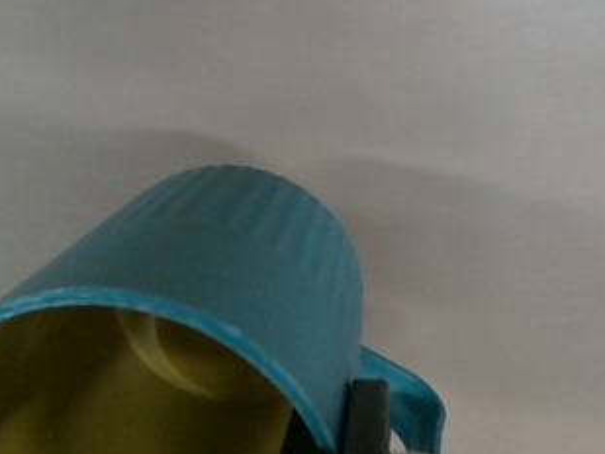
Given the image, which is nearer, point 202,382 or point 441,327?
point 202,382

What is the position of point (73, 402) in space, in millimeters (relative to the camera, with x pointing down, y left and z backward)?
(43, 57, -204)

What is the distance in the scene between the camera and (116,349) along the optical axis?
225 millimetres

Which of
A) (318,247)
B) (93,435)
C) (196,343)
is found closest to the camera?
(318,247)

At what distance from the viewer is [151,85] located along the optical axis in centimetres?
25.5

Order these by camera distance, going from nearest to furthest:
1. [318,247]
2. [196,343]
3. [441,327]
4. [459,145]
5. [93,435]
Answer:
[318,247], [93,435], [196,343], [459,145], [441,327]

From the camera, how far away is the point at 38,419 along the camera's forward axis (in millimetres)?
192

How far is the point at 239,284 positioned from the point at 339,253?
0.191 feet

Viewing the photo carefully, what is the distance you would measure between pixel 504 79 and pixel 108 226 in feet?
0.455

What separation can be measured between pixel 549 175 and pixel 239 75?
0.110 meters

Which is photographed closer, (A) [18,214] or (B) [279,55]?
(B) [279,55]

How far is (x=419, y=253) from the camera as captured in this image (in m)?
0.268

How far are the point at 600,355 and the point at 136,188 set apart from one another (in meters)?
0.178

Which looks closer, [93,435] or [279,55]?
[93,435]

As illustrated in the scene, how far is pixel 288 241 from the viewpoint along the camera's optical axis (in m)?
0.171

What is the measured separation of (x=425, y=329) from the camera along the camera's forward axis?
0.917 feet

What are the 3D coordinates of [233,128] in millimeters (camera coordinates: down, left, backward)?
(-34, 23, -258)

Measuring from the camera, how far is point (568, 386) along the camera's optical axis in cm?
28.3

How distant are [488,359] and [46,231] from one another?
0.165 meters

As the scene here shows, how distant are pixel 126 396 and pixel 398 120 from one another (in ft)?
0.386

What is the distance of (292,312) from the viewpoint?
14.8 cm

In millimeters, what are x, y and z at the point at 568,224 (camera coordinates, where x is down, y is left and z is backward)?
(-1, -93, -258)

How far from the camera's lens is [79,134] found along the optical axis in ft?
0.868
